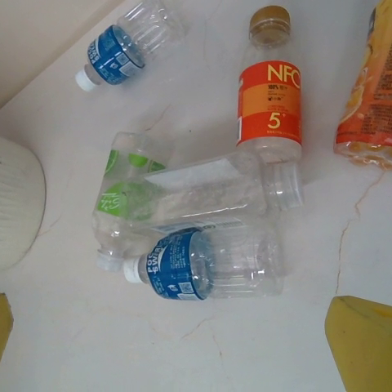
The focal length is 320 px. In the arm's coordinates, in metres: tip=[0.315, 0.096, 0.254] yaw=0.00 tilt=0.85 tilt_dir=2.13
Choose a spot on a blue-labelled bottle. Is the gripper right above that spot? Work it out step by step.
Blue-labelled bottle: at (206, 263)
Where the gripper would land: (302, 282)
Gap right in the picture ≈ -0.074 m
Gap up in the picture ≈ 0.017 m
Picture right, in the arm's axes = (cos(yaw), sin(yaw)) = (cos(0.00), sin(0.00)) = (1.000, 0.000)
Picture up, in the arm's axes = (-sin(yaw), cos(yaw)) = (0.000, 1.000)
Move = gap right * picture right + gap up * picture up = -0.074 * (1.000, 0.000) + 0.017 * (0.000, 1.000) = (-0.074, 0.017) m
Target = tip + move = (0.315, 0.096) + (-0.074, 0.017) = (0.241, 0.113) m
Length of the move = sqrt((-0.074)^2 + 0.017^2) = 0.076 m
Lined up (within 0.02 m)? 0.076 >= 0.02, so no
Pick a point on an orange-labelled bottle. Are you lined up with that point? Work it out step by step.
Orange-labelled bottle: at (270, 90)
Where the gripper would land: (302, 282)
Gap right in the picture ≈ -0.002 m
Gap up in the picture ≈ 0.165 m
Picture right, in the arm's axes = (cos(yaw), sin(yaw)) = (cos(0.00), sin(0.00)) = (1.000, 0.000)
Picture up, in the arm's axes = (-sin(yaw), cos(yaw)) = (0.000, 1.000)
Move = gap right * picture right + gap up * picture up = -0.002 * (1.000, 0.000) + 0.165 * (0.000, 1.000) = (-0.002, 0.165) m
Target = tip + move = (0.315, 0.096) + (-0.002, 0.165) = (0.313, 0.261) m
Length of the move = sqrt((-0.002)^2 + 0.165^2) = 0.165 m
Lined up (within 0.02 m)? 0.165 >= 0.02, so no
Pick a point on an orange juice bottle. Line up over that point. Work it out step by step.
Orange juice bottle: at (389, 77)
Where the gripper would land: (302, 282)
Gap right in the picture ≈ 0.083 m
Gap up in the picture ≈ 0.150 m
Picture right, in the arm's axes = (cos(yaw), sin(yaw)) = (cos(0.00), sin(0.00)) = (1.000, 0.000)
Picture up, in the arm's axes = (-sin(yaw), cos(yaw)) = (0.000, 1.000)
Move = gap right * picture right + gap up * picture up = 0.083 * (1.000, 0.000) + 0.150 * (0.000, 1.000) = (0.083, 0.150) m
Target = tip + move = (0.315, 0.096) + (0.083, 0.150) = (0.398, 0.246) m
Length of the move = sqrt(0.083^2 + 0.150^2) = 0.171 m
Lined up before the move (within 0.02 m)? 0.171 >= 0.02, so no
